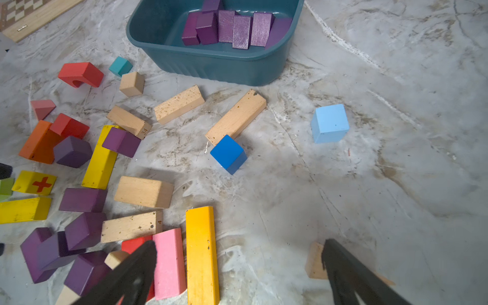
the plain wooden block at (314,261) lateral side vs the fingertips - Right
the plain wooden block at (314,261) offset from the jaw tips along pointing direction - 31 mm
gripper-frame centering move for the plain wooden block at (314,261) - Right by 63 mm, down by 58 mm
